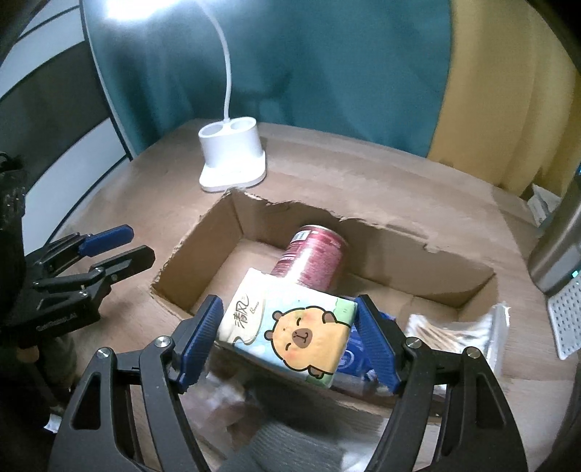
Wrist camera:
Input: i need the depth for the spot at pixel 201,321
I need it in centimeters.
Output: 8.6 centimetres
Input: Is the spot at pixel 196,264 farther from the camera than the spot at pixel 253,53, or is it the other way around?
Output: The spot at pixel 253,53
Input: At what distance from the camera does the spot at pixel 308,65 appear (centimeters)?
Output: 30.1 centimetres
Input: whether the spot at pixel 118,151 is farther from the viewer than the spot at pixel 278,171
True or false?
Output: True
Input: Find the distance between the spot at pixel 237,398 and the camera. I need it in centimeters.
Output: 11.8 centimetres
Input: Compute the norm of the vector from the spot at pixel 237,398 to the spot at pixel 253,53. I need it in centimeters.
Output: 49.7 centimetres
